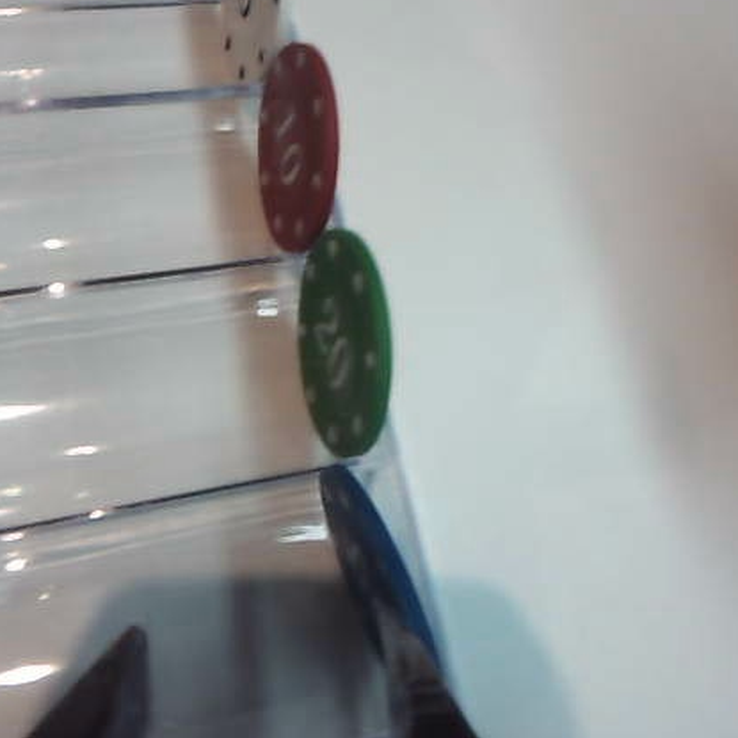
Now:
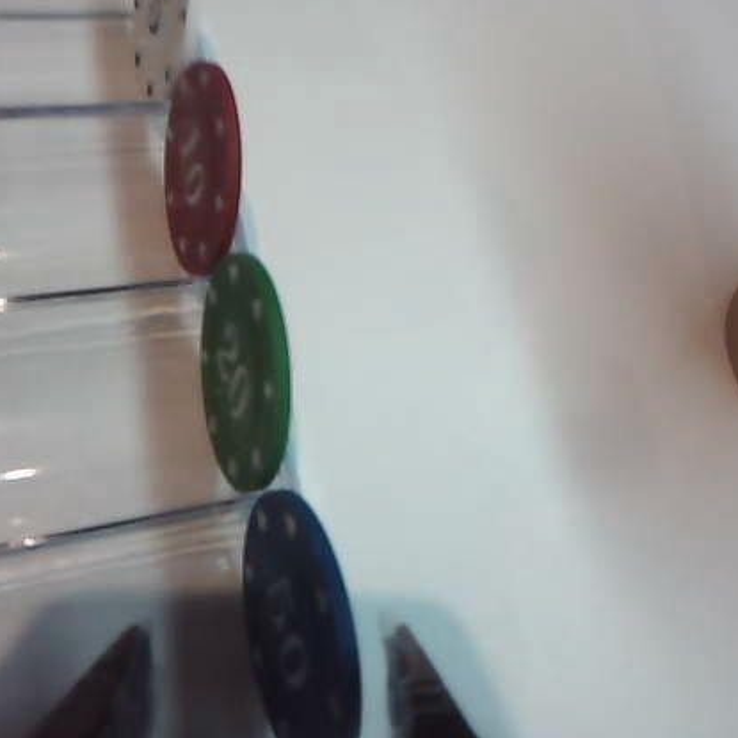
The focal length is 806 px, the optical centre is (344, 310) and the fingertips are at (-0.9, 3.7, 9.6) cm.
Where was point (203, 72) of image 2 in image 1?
[299, 53]
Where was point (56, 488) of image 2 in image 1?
[167, 455]
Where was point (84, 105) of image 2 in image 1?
[179, 91]
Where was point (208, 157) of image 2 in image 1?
[305, 137]
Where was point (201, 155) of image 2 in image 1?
[297, 135]
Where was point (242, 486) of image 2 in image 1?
[341, 452]
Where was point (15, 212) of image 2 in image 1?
[120, 196]
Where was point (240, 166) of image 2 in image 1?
[338, 144]
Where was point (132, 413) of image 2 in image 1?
[234, 385]
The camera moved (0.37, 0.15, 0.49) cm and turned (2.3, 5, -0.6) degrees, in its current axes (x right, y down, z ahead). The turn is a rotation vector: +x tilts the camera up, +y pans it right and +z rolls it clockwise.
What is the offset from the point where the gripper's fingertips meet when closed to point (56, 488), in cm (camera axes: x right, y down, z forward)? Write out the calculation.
Same point in image 1: (167, 455)
Lens distortion: small
With the camera's turn undone = (167, 455) rotated by (-2.3, -5, 0.6) degrees = (88, 490)
Parallax in x = 88 - 56 = 32 px
Pixels from centre = 88 - 344 = -256 px
Depth = (focal length * move right - pixels from centre * move ahead) / parallax = (806 * 0.37 - (-256) * 0.49) / 32 = (298.22 - (-125.44)) / 32 = 423.66 / 32 = 13.2 cm
Right of the camera = (x - centre x) * depth / focal length = (56 - 344) * 13.2 / 806 = -4.7 cm
Down from the camera = (y - centre y) * depth / focal length = (488 - 310) * 13.2 / 806 = 2.9 cm
Offset = (right, down, depth) - fingertips = (-4.7, 2.9, 13.2) - (-0.9, 3.7, 9.6) = (-3.8, -0.8, 3.6) cm
Would the fingertips close on that exact spot? no
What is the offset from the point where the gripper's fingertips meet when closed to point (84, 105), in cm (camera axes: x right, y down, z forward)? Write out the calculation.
Same point in image 1: (179, 91)
Lens distortion: small
With the camera's turn undone = (179, 91) rotated by (-2.3, -5, 0.6) degrees = (108, 119)
Parallax in x = 108 - 84 = 24 px
Pixels from centre = 108 - 344 = -236 px
Depth = (focal length * move right - pixels from centre * move ahead) / parallax = (806 * 0.37 - (-236) * 0.49) / 24 = (298.22 - (-115.64)) / 24 = 413.86 / 24 = 17.2 cm
Right of the camera = (x - centre x) * depth / focal length = (84 - 344) * 17.2 / 806 = -5.5 cm
Down from the camera = (y - centre y) * depth / focal length = (105 - 310) * 17.2 / 806 = -4.4 cm
Offset = (right, down, depth) - fingertips = (-5.5, -4.4, 17.2) - (-0.9, 3.7, 9.6) = (-4.6, -8.1, 7.6) cm
Would the fingertips close on that exact spot? no
